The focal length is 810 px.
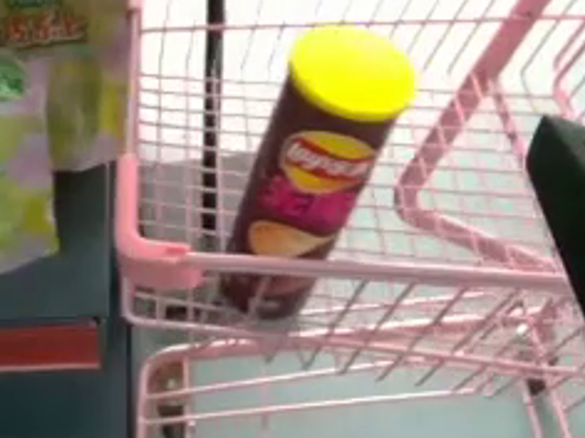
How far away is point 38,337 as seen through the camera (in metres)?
0.656

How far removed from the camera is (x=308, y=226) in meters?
0.492

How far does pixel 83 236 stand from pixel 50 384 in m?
0.389

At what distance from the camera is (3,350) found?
661mm

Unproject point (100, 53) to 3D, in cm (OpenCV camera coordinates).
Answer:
(-16.5, -14.2, 68.5)

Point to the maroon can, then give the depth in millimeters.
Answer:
(313, 174), 460 millimeters

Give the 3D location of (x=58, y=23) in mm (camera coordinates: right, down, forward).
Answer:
(-199, -166, 670)

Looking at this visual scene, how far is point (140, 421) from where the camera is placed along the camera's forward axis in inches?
38.99

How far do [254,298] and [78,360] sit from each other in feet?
0.701

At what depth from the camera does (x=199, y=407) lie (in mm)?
1116

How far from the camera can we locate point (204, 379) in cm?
114.0

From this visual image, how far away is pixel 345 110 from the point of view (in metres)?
0.422

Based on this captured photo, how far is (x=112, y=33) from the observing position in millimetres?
677

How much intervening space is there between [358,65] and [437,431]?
0.857 meters
